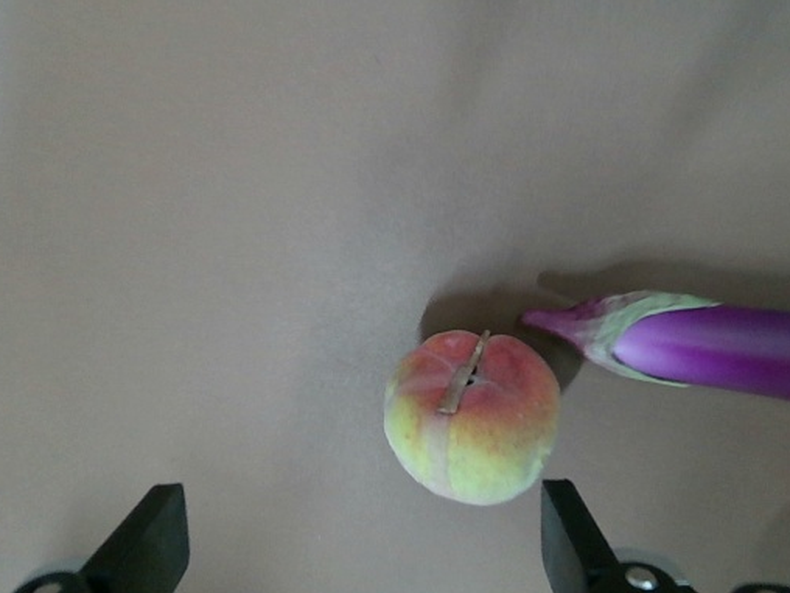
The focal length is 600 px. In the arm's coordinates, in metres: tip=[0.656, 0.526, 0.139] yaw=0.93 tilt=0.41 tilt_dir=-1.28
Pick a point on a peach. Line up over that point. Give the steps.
Peach: at (471, 402)
Spot straight below the gripper: (451, 279)
Gap right in the picture ≈ 0.019 m
Gap up in the picture ≈ -0.022 m
Picture right, in the arm's axes = (cos(yaw), sin(yaw)) = (cos(0.93), sin(0.93)) = (0.598, 0.802)
Picture up, in the arm's axes = (-sin(yaw), cos(yaw)) = (-0.802, 0.598)
Move = gap right * picture right + gap up * picture up = 0.019 * (0.598, 0.802) + (-0.022) * (-0.802, 0.598) = (0.029, 0.002) m
New position = tip + move = (0.656, 0.526) + (0.029, 0.002) = (0.685, 0.528) m
Distance to move = sqrt(0.029^2 + 0.002^2) = 0.029 m
Lined up before moving (within 0.02 m)? 0.029 >= 0.02, so no
